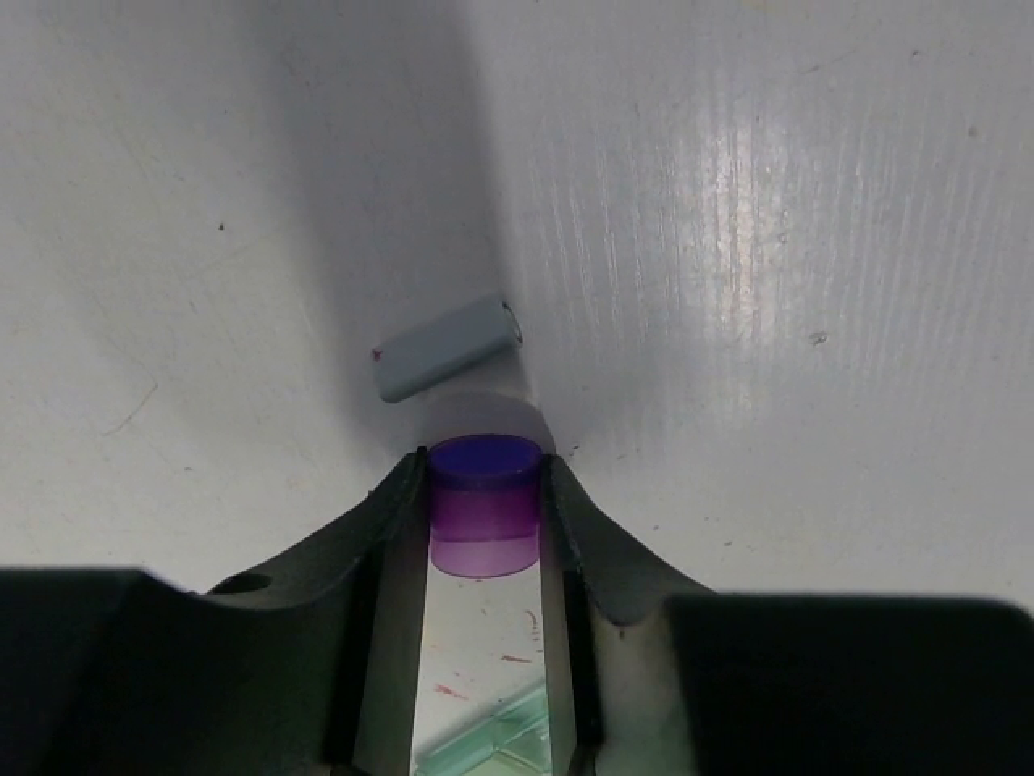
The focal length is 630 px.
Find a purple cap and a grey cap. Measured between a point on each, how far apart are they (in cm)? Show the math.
Purple cap: at (482, 513), depth ≈ 13.6 cm
Grey cap: at (448, 348), depth ≈ 12.9 cm
Offset in the image plane ≈ 3.5 cm
Depth offset = 13.6 - 12.9 = 0.7 cm
Distance = sqrt(offset in the image plane^2 + depth offset^2) = sqrt(3.5^2 + 0.7^2) = 3.6 cm
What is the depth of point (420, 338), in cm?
13.1
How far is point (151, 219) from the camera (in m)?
0.12
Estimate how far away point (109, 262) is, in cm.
12.3
